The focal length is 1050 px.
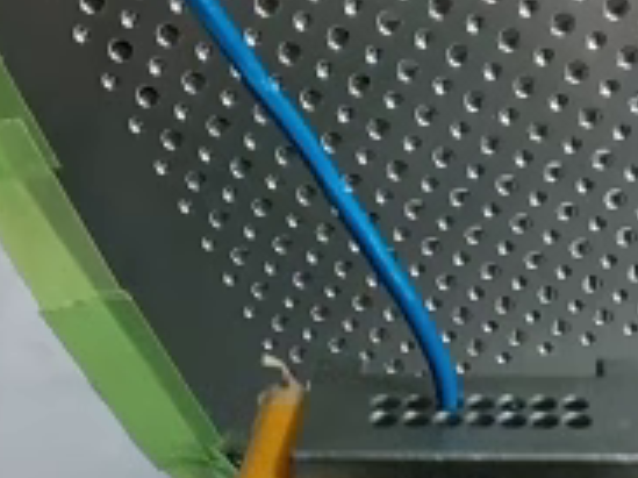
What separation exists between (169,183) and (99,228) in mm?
41

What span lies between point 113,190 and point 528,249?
0.571 feet

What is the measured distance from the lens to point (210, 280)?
0.472 metres

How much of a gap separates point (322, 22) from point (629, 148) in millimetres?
128

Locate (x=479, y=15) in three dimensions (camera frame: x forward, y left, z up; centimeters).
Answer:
(38.1, -5.8, 8.1)

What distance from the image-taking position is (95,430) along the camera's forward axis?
54.5cm

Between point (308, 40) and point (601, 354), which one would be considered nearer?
point (308, 40)

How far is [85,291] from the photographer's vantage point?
0.485m

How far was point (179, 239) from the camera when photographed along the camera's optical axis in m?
0.461

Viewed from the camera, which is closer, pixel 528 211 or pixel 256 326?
pixel 528 211

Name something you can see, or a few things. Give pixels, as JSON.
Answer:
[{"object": "black connector", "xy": [468, 476]}, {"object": "blue cable", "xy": [287, 120]}]

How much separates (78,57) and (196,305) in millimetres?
123

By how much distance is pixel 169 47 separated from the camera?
408 millimetres

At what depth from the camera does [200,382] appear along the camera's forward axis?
510 millimetres

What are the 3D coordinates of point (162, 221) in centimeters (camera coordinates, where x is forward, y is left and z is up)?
(45.7, 6.5, 0.7)

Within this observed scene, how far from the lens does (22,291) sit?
492 millimetres

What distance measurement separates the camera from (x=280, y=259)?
0.460m
